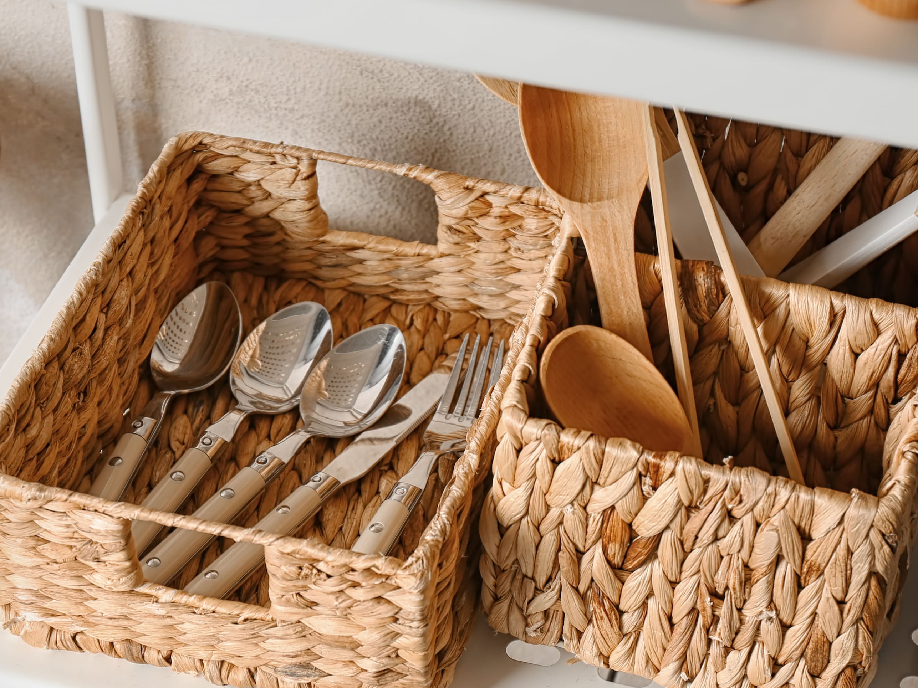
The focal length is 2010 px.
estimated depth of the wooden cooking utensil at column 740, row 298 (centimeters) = 80.7
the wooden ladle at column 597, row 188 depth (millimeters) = 820
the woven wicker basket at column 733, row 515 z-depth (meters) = 0.771
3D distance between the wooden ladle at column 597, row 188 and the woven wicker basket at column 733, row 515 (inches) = 5.9
